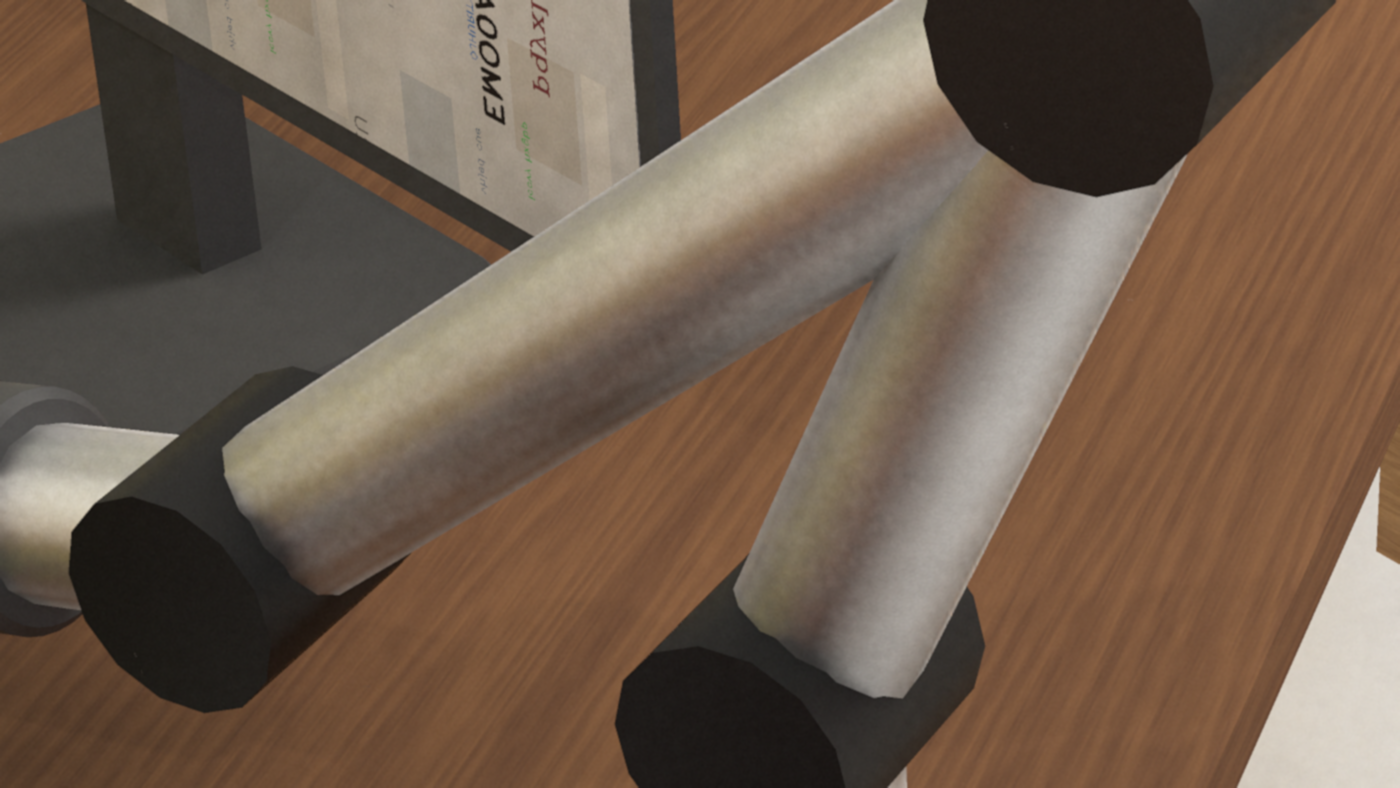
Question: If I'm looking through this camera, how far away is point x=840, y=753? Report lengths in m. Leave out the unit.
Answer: 0.92

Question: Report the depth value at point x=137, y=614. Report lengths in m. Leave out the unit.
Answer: 1.01

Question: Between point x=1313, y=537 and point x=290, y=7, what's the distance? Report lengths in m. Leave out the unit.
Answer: 0.36

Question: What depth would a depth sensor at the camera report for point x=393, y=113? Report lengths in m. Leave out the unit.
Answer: 1.23

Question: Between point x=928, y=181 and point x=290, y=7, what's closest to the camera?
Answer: point x=928, y=181

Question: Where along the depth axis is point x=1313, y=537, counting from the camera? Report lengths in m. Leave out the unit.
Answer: 1.24

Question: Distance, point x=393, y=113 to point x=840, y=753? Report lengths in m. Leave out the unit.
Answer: 0.38

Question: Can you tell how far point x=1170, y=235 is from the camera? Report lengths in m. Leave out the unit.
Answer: 1.41

